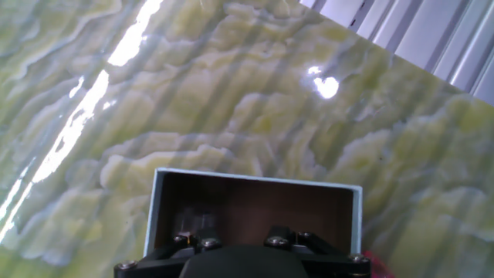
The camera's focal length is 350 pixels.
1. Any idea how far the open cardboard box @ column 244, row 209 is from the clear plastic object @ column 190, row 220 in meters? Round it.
Approx. 0.05 m.
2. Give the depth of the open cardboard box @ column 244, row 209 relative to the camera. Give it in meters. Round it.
Approx. 0.31 m.
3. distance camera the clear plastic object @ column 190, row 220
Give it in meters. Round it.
Approx. 0.28 m.
